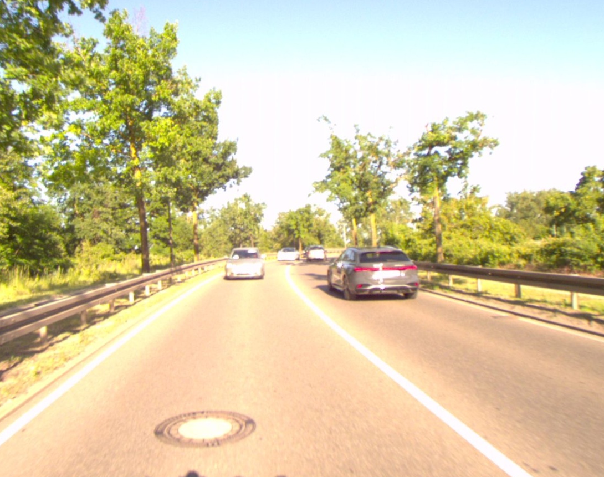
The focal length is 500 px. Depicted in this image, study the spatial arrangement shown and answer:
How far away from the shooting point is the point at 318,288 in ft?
59.2

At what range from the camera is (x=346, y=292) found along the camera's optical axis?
1388 cm

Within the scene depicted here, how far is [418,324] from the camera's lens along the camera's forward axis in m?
10.1

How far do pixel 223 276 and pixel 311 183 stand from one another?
18.8 m

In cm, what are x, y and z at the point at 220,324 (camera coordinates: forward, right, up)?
(1037, -177, -180)

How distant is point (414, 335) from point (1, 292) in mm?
15606

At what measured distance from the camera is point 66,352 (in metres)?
7.40

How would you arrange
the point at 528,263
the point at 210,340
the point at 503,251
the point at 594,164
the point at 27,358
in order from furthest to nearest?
the point at 594,164 → the point at 503,251 → the point at 528,263 → the point at 210,340 → the point at 27,358

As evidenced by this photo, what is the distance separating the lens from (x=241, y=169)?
30722 millimetres

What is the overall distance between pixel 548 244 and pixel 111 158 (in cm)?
1605

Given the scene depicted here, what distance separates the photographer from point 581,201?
25.3m

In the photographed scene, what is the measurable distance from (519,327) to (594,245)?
7461mm

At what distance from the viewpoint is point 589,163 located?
27026 millimetres

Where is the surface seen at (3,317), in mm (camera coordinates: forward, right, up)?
(12056, -7809, -2048)

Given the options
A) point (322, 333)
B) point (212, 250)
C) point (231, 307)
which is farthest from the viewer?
point (212, 250)

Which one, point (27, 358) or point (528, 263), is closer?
point (27, 358)

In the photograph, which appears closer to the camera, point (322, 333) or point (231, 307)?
point (322, 333)

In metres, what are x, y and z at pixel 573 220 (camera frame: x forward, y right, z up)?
(26.18, 12.56, 0.83)

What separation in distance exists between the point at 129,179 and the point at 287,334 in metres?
12.7

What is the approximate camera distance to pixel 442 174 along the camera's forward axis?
18.5 meters

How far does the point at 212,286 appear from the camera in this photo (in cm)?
1973

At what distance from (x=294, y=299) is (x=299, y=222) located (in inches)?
2447

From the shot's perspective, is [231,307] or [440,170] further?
[440,170]
